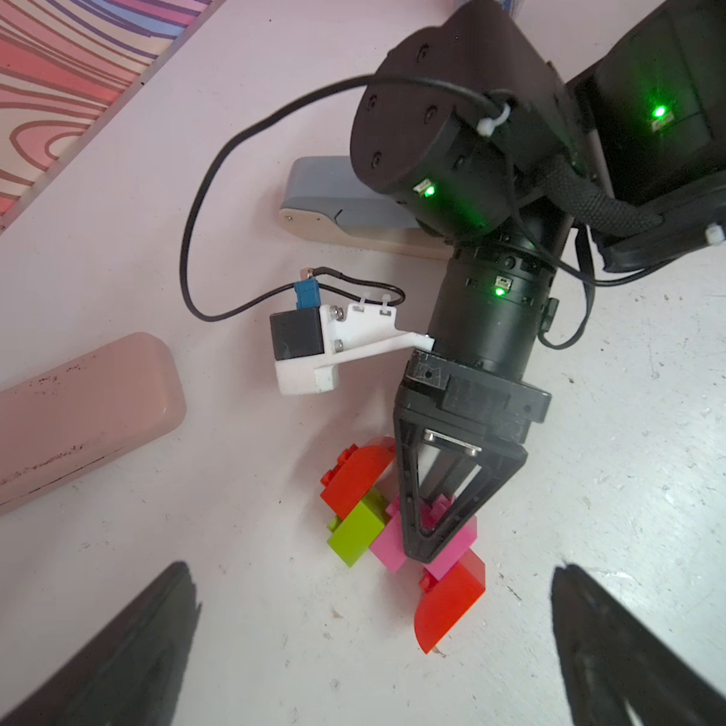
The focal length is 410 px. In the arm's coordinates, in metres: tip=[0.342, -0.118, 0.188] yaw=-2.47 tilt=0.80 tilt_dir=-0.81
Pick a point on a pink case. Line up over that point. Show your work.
Pink case: pixel (49, 429)
Spot straight below the gripper: (391, 539)
Gap right in the image ≈ -0.223 m
Gap up in the image ≈ 0.062 m
Image right, in the arm's axes = (cos(yaw), sin(yaw)) = (cos(-2.47), sin(-2.47)) = (-0.783, -0.622)
Image up, in the arm's axes = (-sin(yaw), cos(yaw)) = (0.622, -0.783)
Move = gap right · image right + gap up · image up = -0.223 · (-0.783, -0.622) + 0.062 · (0.622, -0.783) = (0.213, 0.090) m
New position = tip + move = (0.342, -0.118) + (0.213, 0.090) = (0.555, -0.028) m
Distance to move = √(0.213² + 0.090²) = 0.231 m
Lined up to begin with (within 0.02 m)? 0.231 ≥ 0.02, so no
